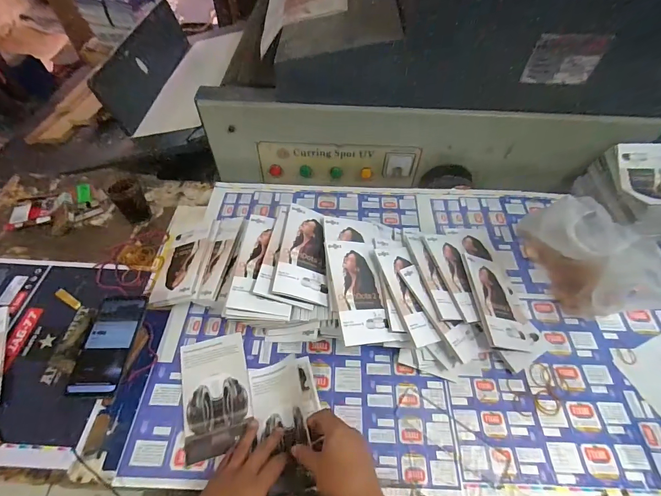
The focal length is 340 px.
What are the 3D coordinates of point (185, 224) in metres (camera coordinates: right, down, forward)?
(-0.318, -0.051, 0.737)

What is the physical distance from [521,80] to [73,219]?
0.982 meters

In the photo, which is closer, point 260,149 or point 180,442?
point 180,442

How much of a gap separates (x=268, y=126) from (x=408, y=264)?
44.3 cm

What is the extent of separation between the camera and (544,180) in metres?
0.846

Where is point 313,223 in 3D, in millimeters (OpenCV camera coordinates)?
(-30, -44, 609)

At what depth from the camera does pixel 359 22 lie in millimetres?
686

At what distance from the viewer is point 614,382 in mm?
558

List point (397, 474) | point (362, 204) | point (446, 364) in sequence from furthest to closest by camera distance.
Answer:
point (362, 204) > point (446, 364) > point (397, 474)

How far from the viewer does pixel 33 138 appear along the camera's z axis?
3.768 ft

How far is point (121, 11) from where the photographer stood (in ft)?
4.979

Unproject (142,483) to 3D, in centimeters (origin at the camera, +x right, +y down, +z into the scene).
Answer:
(-26.0, 32.6, 46.8)

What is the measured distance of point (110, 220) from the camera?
0.748m

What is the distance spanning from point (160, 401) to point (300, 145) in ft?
1.929

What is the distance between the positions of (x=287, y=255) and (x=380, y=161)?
0.395m

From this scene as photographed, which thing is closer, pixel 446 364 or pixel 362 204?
pixel 446 364

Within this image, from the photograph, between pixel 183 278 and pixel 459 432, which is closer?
pixel 459 432

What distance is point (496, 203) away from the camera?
789 mm

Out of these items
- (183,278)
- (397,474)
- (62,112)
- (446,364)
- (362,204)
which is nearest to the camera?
(397,474)

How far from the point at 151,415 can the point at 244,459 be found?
176mm

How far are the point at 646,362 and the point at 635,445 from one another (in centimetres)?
15.1

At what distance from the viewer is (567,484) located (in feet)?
1.562

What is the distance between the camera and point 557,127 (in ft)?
2.386
